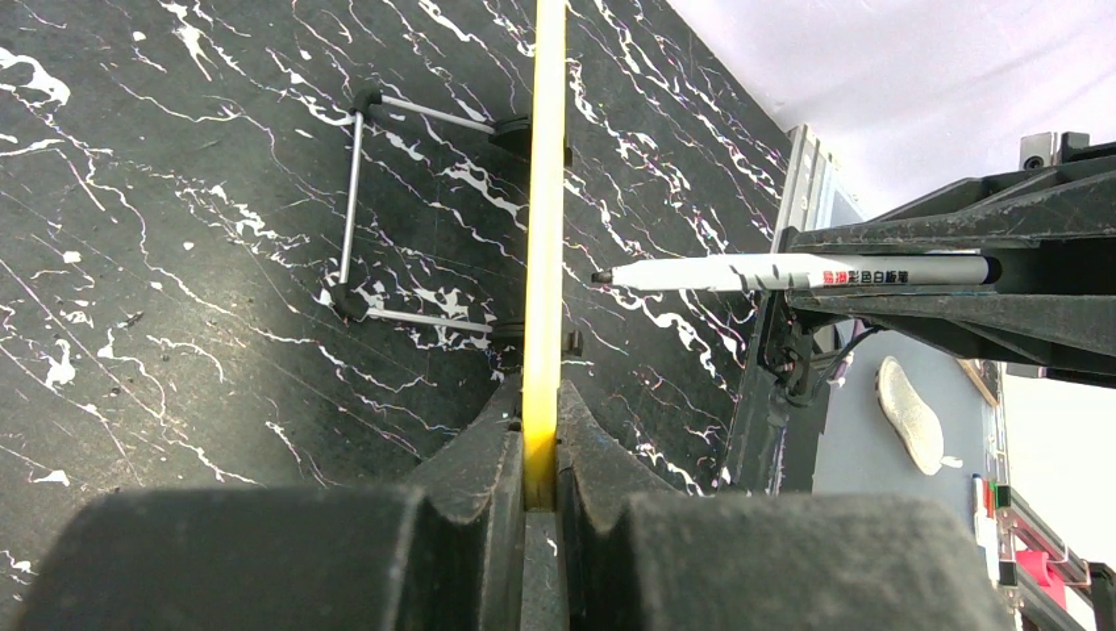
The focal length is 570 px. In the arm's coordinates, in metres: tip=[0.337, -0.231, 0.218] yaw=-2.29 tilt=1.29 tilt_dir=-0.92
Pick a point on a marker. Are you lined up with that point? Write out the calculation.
Marker: pixel (723, 272)
Spot straight below the gripper: (324, 459)
Gap right in the image ≈ 0.035 m
Gap up in the image ≈ 0.029 m
Image right, in the arm's axes = (cos(yaw), sin(yaw)) = (cos(-2.29), sin(-2.29)) = (-0.659, -0.752)
Image up, in the arm's axes = (-sin(yaw), cos(yaw)) = (0.752, -0.659)
Move = gap right · image right + gap up · image up = 0.035 · (-0.659, -0.752) + 0.029 · (0.752, -0.659) = (-0.001, -0.045) m
New position = tip + move = (0.337, -0.231) + (-0.001, -0.045) = (0.336, -0.276) m
Distance to move = √((-0.001)² + (-0.045)²) = 0.045 m
Lined up (within 0.02 m)? 0.045 ≥ 0.02, so no
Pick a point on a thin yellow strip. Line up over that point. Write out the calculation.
Thin yellow strip: pixel (548, 111)
Spot straight below the gripper: (324, 459)
Gap right in the image ≈ -0.025 m (measured in the arm's xy plane; from this camera angle, the point appears right of the landing spot)
Gap up in the image ≈ 0.051 m
Image right, in the arm's axes = (cos(yaw), sin(yaw)) = (cos(-2.29), sin(-2.29)) = (-0.659, -0.752)
Image up, in the arm's axes = (-sin(yaw), cos(yaw)) = (0.752, -0.659)
Move = gap right · image right + gap up · image up = -0.025 · (-0.659, -0.752) + 0.051 · (0.752, -0.659) = (0.055, -0.015) m
New position = tip + move = (0.337, -0.231) + (0.055, -0.015) = (0.392, -0.246) m
Distance to move = √(0.055² + (-0.015)²) = 0.057 m
Lined up before the move (within 0.02 m)? 0.057 ≥ 0.02, so no
